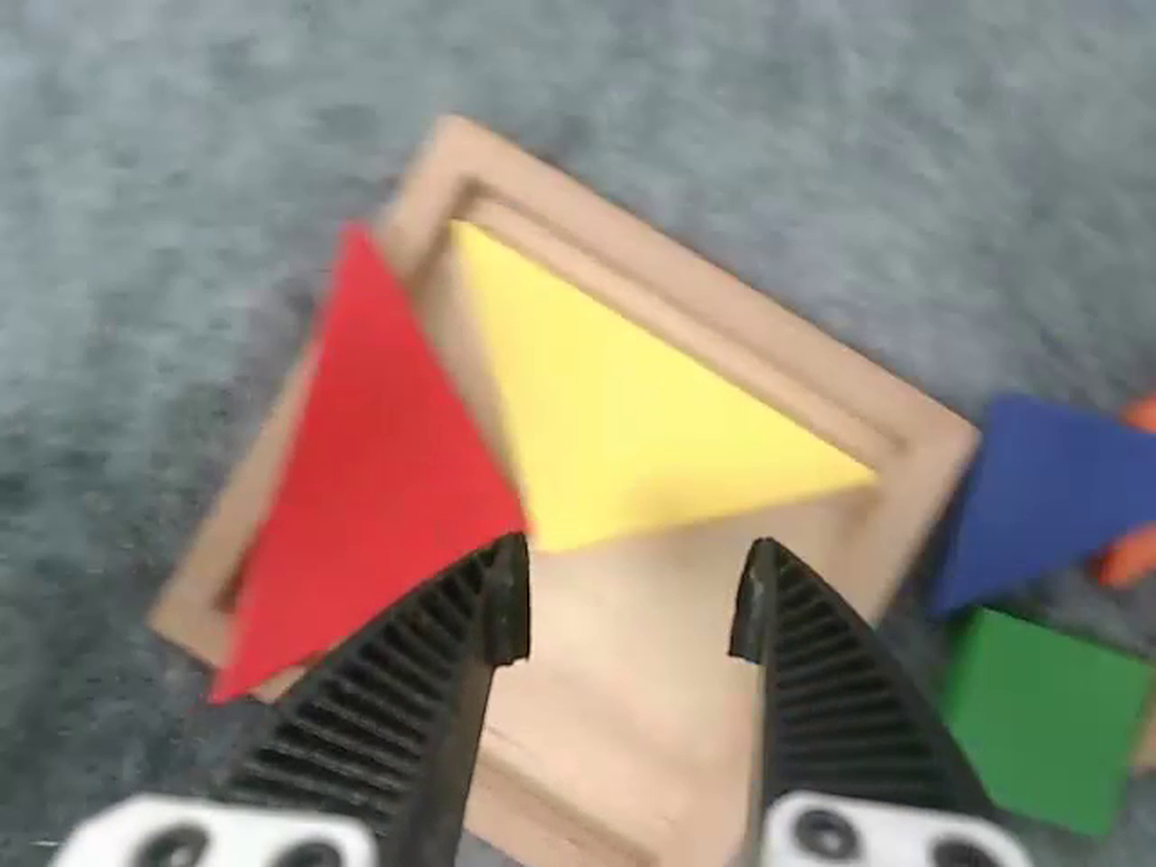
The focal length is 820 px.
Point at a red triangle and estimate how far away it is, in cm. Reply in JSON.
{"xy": [369, 477], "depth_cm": 17.2}
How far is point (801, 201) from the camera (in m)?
0.179
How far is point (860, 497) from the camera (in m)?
0.166
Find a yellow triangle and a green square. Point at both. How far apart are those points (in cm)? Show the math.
Yellow triangle: at (622, 425), depth ~ 17.1 cm
Green square: at (1046, 712), depth ~ 16.3 cm
Difference across the image ~ 10.1 cm
Depth difference = 17.1 - 16.3 = 0.8 cm
Distance = sqrt(difference across the image**2 + depth difference**2) = sqrt(10.1**2 + 0.8**2) = 10.1 cm
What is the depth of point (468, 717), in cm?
10.0
